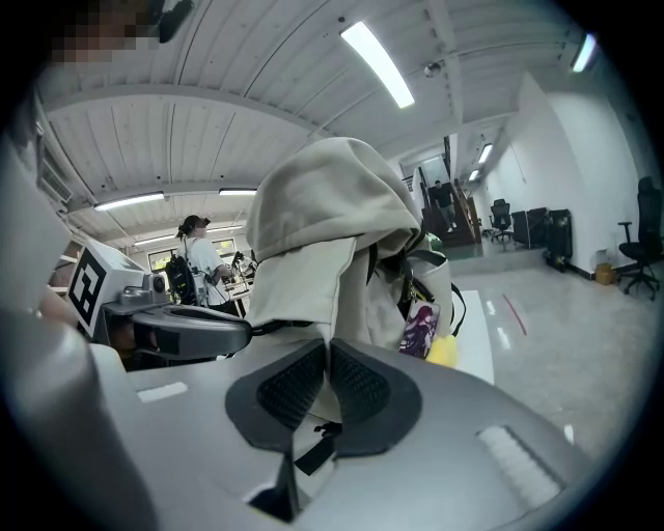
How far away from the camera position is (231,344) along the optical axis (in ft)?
0.381

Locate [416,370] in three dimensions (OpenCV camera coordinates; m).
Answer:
(0.044, 0.054, 0.063)

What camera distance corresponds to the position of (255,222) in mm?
206

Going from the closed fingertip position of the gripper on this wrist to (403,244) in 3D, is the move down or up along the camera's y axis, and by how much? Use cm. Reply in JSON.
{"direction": "up", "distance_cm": 7.6}

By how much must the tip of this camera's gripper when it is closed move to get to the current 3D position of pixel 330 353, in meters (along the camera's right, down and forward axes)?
(0.008, 0.011, -0.005)

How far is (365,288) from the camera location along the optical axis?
164mm

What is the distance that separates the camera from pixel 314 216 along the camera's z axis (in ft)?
0.505

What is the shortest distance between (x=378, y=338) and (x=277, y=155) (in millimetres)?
3291

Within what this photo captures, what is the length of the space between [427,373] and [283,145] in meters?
3.152

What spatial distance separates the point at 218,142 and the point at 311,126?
4.813ft

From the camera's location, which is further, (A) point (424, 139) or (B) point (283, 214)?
(A) point (424, 139)

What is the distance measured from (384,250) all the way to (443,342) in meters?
0.150

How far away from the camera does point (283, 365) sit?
0.071 meters

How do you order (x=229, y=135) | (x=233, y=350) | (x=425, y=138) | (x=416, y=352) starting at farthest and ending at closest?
1. (x=425, y=138)
2. (x=229, y=135)
3. (x=416, y=352)
4. (x=233, y=350)

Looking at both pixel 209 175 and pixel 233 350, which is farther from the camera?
pixel 209 175

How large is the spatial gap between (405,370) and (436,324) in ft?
0.467

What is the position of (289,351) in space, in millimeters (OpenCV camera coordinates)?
(-24, 55, 88)

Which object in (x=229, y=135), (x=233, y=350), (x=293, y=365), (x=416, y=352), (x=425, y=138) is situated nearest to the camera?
(x=293, y=365)

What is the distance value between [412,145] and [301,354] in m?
3.834

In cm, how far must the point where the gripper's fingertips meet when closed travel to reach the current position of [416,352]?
13.6

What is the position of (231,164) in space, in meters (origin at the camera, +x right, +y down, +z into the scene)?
(-1.786, -1.818, 2.317)

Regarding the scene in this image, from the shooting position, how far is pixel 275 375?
2.44 inches

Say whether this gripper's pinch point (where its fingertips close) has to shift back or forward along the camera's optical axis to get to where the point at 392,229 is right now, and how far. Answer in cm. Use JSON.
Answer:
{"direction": "forward", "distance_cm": 4.1}

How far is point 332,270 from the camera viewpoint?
5.35 inches

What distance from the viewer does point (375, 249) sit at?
0.563 ft

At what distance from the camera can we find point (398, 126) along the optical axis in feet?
7.280

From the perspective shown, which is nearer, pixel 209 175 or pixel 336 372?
pixel 336 372
